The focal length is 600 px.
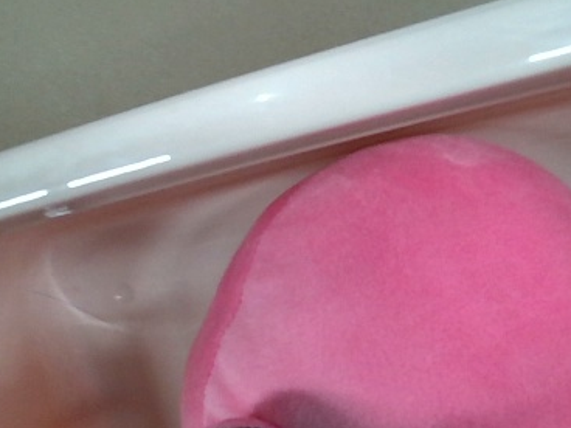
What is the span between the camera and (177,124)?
0.105 m

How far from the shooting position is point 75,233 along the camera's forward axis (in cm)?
26.5

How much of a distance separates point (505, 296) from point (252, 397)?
0.067 m

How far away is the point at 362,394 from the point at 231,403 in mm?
32

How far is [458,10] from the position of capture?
0.743ft

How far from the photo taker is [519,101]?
8.95 inches

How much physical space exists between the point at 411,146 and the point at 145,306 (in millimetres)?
157

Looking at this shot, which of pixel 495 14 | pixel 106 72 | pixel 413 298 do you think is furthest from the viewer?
pixel 106 72

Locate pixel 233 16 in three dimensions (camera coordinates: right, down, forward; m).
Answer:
(-0.020, -0.076, 0.241)

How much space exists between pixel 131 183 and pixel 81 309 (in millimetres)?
181

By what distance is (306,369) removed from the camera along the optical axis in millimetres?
144

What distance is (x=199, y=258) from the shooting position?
263 millimetres

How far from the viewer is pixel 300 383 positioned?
143 mm

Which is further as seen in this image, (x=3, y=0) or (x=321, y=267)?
(x=3, y=0)

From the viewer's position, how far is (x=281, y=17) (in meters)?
0.238

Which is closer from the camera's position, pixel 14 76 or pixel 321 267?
pixel 321 267

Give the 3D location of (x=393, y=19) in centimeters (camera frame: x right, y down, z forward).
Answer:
(4.0, -7.2, 23.1)

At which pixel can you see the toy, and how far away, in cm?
[474,355], 14.1 cm
